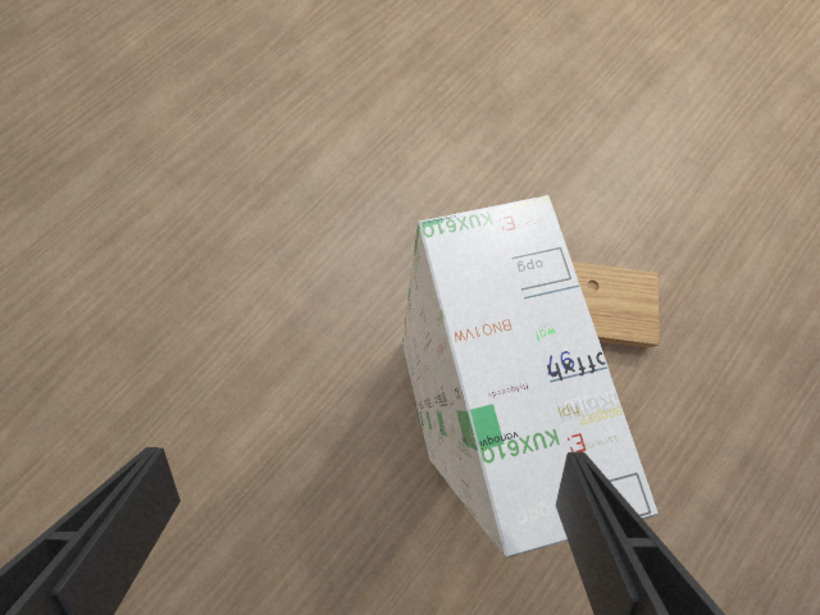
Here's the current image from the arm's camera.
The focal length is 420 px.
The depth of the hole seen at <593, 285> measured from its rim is 5mm.
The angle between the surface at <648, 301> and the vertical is 90°.
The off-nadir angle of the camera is 14°.
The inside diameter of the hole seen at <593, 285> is 11mm.
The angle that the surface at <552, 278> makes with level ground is 0°.
